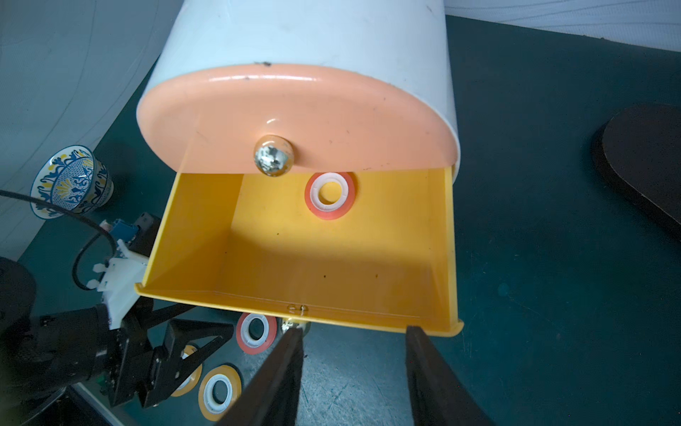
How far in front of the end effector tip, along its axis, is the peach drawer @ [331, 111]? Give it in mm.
52
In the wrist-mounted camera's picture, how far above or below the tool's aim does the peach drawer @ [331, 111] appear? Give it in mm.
up: 77
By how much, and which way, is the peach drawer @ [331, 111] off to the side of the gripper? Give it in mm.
left: 11
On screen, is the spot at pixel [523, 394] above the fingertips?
no
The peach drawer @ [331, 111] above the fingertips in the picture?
yes
